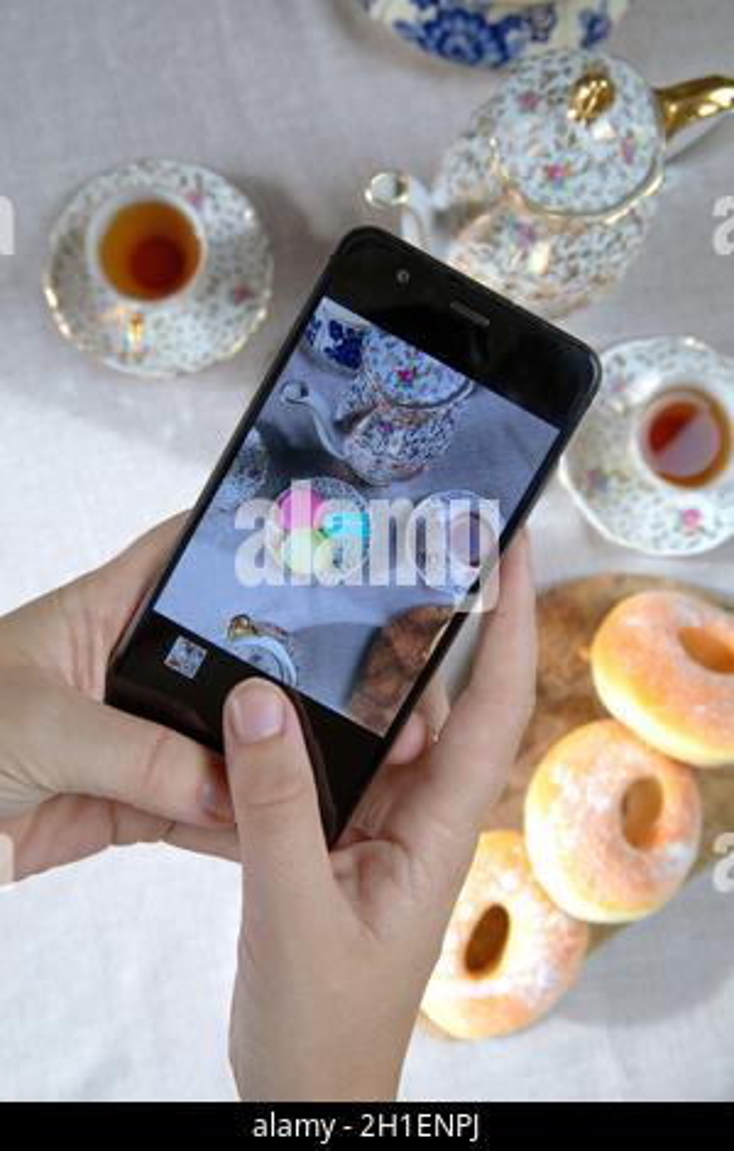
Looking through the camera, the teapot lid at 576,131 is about 36.5 inches away.
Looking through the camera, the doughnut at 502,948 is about 41.5 inches away.
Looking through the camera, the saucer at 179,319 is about 40.7 inches away.
